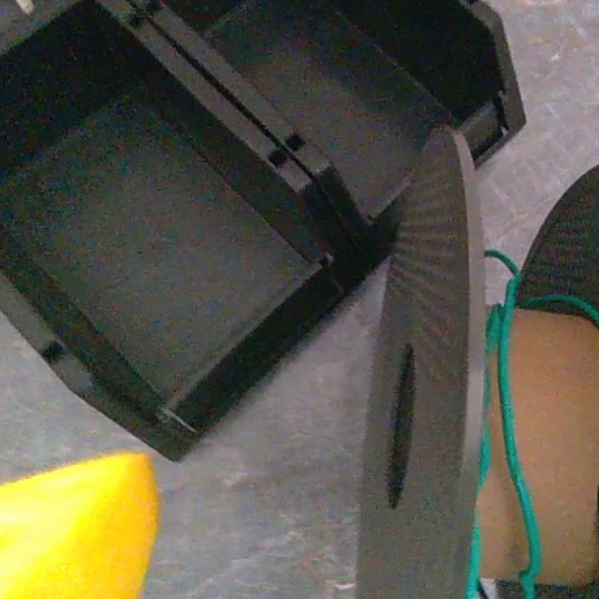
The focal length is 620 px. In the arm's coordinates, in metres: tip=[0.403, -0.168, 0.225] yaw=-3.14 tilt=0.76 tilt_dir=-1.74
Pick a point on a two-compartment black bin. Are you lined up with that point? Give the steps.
Two-compartment black bin: at (161, 192)
Going straight down, the gripper lands at: (313, 456)
Gap right in the image ≈ -0.083 m
Gap up in the image ≈ 0.133 m
Image right, in the arm's axes = (cos(yaw), sin(yaw)) = (cos(-3.14), sin(-3.14)) = (-1.000, -0.002)
Image up, in the arm's axes = (-sin(yaw), cos(yaw)) = (0.002, -1.000)
Move = gap right × image right + gap up × image up = -0.083 × (-1.000, -0.002) + 0.133 × (0.002, -1.000) = (0.083, -0.133) m
Goal = tip + move = (0.403, -0.168) + (0.083, -0.133) = (0.486, -0.301) m
Length of the move = √(0.083² + (-0.133)²) = 0.157 m
Lined up (within 0.02 m)? 0.157 ≥ 0.02, so no
